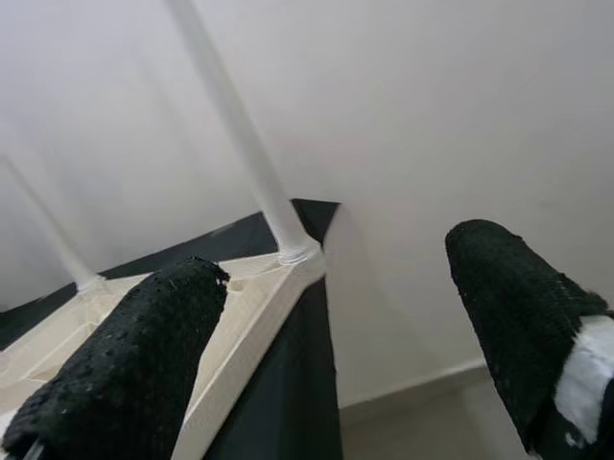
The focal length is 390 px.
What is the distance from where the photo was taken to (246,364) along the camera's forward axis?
0.386 m

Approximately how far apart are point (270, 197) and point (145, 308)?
43.6 centimetres

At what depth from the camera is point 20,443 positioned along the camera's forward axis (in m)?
0.054

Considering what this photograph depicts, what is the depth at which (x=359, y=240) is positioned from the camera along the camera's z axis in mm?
813

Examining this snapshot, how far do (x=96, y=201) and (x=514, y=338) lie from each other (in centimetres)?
90.2

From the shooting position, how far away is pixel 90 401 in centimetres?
5.8

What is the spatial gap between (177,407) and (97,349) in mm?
20

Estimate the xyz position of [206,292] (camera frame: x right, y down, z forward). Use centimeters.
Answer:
(-2.3, 1.4, 8.9)

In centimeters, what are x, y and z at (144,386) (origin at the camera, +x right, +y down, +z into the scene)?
(-2.7, 2.6, 6.5)

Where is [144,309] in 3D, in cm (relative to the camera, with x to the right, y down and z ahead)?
(-3.0, 1.4, 7.2)

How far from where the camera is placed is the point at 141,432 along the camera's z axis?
0.064 m

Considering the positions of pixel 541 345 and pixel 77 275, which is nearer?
pixel 541 345

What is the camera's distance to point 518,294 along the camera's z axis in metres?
0.071

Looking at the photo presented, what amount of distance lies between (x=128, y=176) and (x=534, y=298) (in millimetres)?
850

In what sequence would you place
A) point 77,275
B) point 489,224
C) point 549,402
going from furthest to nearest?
1. point 77,275
2. point 489,224
3. point 549,402

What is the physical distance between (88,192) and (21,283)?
300 millimetres

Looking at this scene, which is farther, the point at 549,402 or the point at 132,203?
the point at 132,203

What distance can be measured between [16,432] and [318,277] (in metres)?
0.460

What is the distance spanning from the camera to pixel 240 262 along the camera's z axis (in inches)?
23.26

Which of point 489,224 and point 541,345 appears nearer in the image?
point 541,345

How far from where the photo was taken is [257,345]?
1.330ft

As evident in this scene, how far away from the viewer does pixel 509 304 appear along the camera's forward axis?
0.239ft

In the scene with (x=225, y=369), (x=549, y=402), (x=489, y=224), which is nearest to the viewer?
(x=549, y=402)
